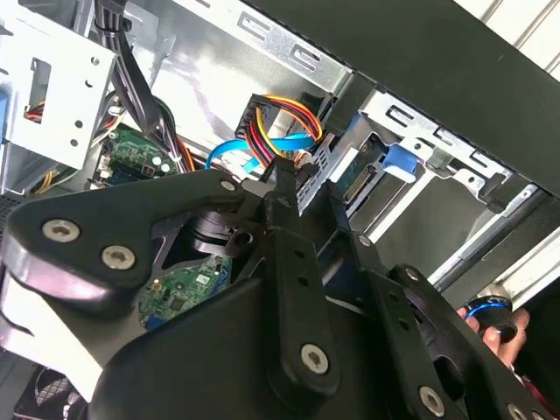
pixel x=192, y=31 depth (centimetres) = 28.1
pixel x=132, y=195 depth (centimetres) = 8.5
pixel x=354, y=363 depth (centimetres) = 7.5
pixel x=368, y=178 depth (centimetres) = 18.1
